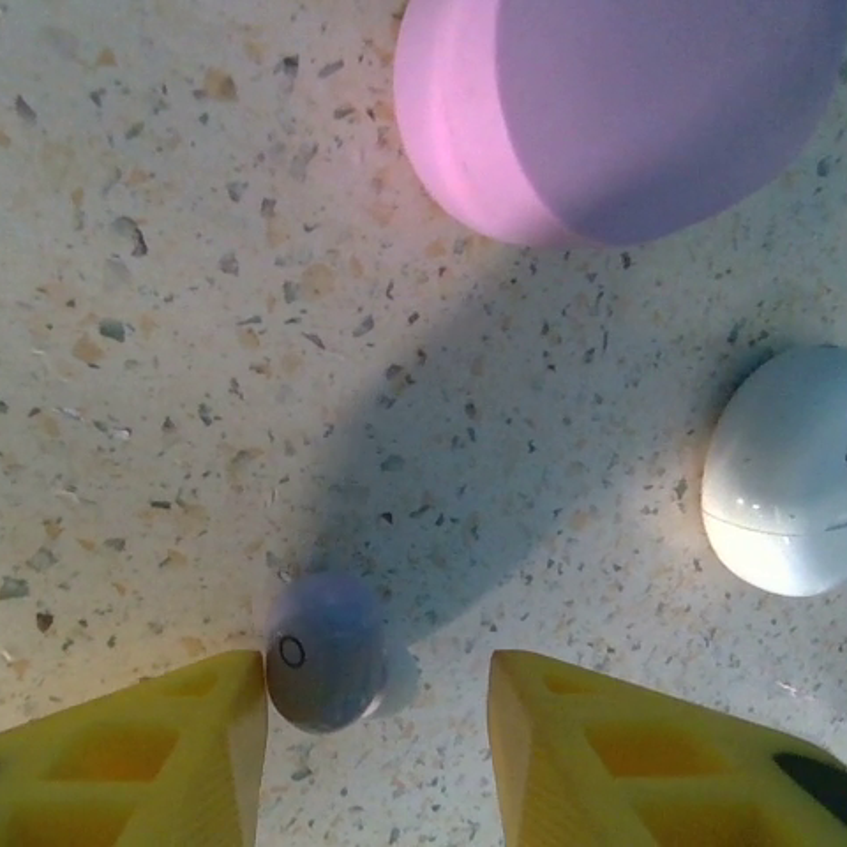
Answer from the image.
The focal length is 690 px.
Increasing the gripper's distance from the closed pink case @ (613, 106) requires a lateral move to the left.
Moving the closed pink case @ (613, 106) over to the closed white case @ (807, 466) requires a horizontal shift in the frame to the right.
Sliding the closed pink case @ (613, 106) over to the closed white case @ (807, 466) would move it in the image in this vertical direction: down.
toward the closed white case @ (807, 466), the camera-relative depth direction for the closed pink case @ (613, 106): farther
